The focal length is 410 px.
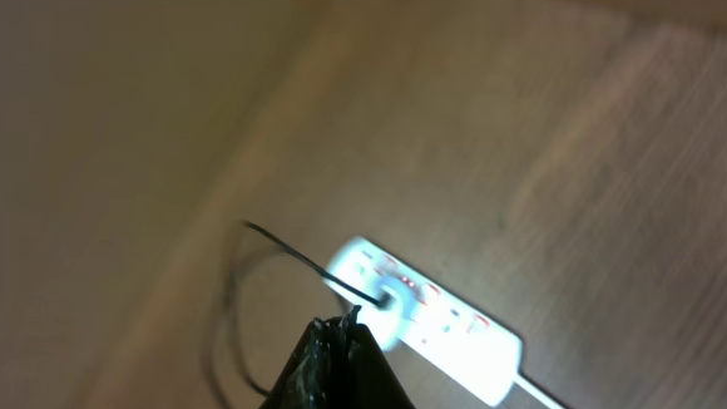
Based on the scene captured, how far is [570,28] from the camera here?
0.447 meters

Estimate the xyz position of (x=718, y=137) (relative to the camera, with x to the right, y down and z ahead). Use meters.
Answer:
(0.318, -0.060, 0.374)

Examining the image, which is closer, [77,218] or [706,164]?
[706,164]

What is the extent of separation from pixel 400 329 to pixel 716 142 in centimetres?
33.5

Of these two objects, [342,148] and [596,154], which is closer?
[596,154]

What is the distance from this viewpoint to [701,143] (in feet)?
1.240

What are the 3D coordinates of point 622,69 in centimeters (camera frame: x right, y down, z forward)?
(26.2, -13.7, 41.7)

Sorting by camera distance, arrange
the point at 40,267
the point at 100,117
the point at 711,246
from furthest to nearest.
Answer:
the point at 40,267 > the point at 100,117 > the point at 711,246

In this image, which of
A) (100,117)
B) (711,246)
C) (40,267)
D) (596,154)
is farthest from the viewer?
(40,267)

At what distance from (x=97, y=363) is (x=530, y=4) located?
76.9 cm

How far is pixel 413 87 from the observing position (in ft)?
1.654

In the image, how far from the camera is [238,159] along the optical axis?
23.03 inches

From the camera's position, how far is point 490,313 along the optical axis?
16.20 inches

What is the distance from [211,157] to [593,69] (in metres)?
0.492

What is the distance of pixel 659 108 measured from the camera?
1.303 feet

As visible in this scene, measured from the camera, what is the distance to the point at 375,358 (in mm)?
75

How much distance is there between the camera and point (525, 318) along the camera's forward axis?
15.71 inches

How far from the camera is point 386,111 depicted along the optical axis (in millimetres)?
510

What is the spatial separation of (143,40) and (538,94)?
17.25 inches

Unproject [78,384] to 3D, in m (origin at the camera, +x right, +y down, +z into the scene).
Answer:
(-0.429, 0.271, 0.594)

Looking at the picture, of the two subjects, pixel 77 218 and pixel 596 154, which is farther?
pixel 77 218

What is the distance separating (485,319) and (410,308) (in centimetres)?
7.2

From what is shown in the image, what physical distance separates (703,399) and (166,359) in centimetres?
58.6
